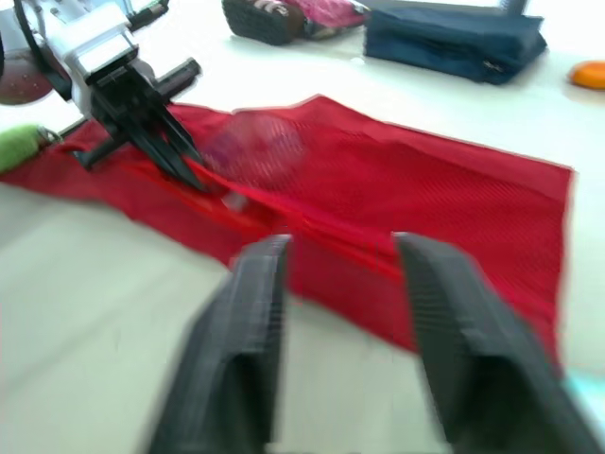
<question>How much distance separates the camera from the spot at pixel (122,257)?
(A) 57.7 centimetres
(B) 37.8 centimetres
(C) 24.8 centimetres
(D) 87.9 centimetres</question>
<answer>C</answer>
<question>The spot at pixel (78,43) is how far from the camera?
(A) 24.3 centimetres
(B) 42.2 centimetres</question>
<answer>A</answer>
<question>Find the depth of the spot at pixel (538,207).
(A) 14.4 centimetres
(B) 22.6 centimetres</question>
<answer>B</answer>
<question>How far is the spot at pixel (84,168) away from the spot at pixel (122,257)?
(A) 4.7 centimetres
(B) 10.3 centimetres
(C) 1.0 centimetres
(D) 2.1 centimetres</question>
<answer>B</answer>
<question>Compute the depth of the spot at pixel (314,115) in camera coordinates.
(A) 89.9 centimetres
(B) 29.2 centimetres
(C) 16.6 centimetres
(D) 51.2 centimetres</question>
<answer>B</answer>
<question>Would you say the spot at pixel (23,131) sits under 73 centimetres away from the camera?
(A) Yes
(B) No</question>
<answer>A</answer>
